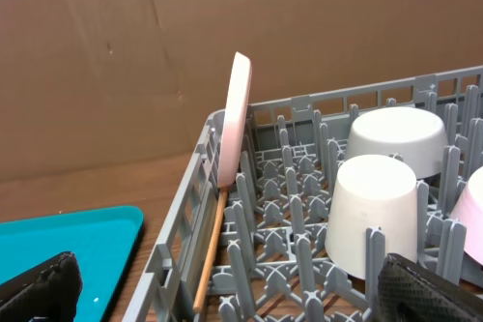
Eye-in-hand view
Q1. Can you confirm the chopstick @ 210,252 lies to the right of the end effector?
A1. No.

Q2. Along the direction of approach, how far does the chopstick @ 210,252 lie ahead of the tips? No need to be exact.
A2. 174 millimeters.

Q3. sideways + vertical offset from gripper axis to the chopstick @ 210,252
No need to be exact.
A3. Left: 19 millimeters, down: 150 millimeters.

